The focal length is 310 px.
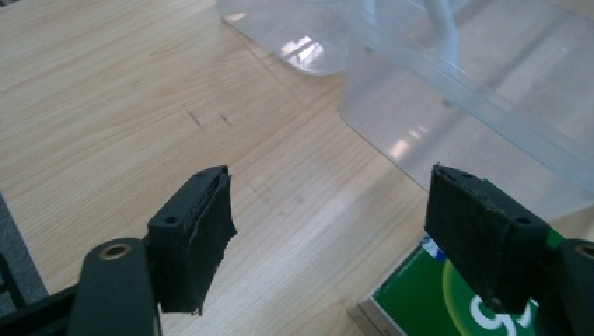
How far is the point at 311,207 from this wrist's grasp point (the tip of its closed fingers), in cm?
11.6

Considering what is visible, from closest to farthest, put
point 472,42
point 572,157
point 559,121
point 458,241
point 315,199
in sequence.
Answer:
point 458,241
point 572,157
point 315,199
point 559,121
point 472,42

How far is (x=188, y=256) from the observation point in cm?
6.9

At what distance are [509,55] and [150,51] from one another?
365mm

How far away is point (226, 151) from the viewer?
0.25 meters

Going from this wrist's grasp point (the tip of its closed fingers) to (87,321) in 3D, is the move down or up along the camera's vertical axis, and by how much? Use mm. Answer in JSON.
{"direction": "down", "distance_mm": 17}

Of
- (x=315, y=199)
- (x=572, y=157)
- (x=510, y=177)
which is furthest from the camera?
(x=315, y=199)

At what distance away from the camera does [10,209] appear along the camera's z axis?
22.6 cm

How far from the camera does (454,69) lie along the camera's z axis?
15.7cm

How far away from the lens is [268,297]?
0.647 feet

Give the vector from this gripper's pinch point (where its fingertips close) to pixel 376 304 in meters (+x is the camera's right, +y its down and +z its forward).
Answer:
(0.023, 0.049, 0.012)

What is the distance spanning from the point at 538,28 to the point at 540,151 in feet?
0.89

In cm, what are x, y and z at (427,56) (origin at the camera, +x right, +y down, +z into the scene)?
(7.1, -6.1, 16.4)

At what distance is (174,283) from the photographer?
7.0 centimetres

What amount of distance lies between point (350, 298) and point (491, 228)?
143mm

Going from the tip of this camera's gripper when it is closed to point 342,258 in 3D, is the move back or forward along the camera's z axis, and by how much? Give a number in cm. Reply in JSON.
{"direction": "forward", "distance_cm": 9.6}

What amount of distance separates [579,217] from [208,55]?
0.34 meters

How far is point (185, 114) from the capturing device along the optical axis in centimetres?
27.0

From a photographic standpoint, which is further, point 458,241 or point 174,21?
point 174,21

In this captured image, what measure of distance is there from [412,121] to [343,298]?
0.410ft

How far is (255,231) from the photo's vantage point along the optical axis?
21.8cm

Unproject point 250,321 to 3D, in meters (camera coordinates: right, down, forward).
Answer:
(-0.030, 0.096, 0.190)

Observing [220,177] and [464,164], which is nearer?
[220,177]

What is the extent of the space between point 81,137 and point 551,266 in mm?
309

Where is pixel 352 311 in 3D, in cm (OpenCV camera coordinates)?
(3.5, 9.1, 19.3)

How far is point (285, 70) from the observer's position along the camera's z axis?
297 mm

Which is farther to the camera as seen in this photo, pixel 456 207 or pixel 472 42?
pixel 472 42
